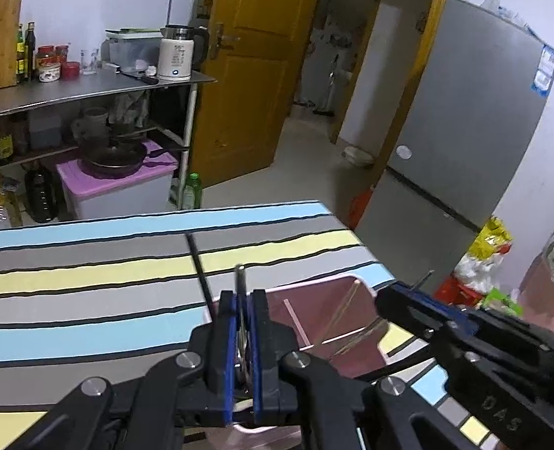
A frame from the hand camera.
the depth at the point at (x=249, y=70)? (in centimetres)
154cm
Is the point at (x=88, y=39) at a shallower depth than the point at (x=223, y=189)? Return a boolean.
true
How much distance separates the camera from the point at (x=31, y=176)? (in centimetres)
107cm
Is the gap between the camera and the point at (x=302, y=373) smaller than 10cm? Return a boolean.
true
